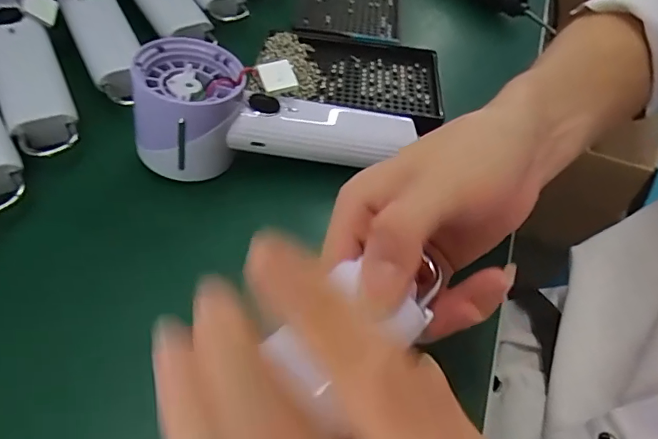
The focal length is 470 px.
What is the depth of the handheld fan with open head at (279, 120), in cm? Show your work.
Edges: (133, 126), (415, 126)
True size ≈ 17.7 cm
Size in the image = 415 - 133 = 282 px
Depth = focal length * true size / size in the image = 470 * 17.7 / 282 = 29.5 cm
